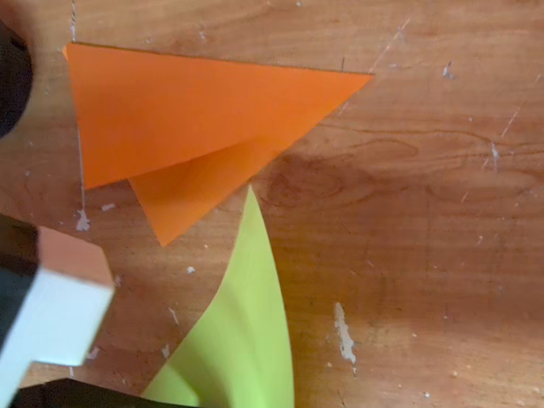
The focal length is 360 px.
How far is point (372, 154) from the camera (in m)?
0.18
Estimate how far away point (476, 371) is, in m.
0.16
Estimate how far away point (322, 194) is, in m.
0.19
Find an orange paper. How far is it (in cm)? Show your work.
Position in the image: (183, 124)
Opposite edges: (201, 216), (218, 60)
Apparent size = √((218 - 201)² + (216 - 60)²) = 157 px
Real size ≈ 8.5 cm
Depth = focal length · real size / apparent size = 360 · 8.5 / 157 = 19.5 cm
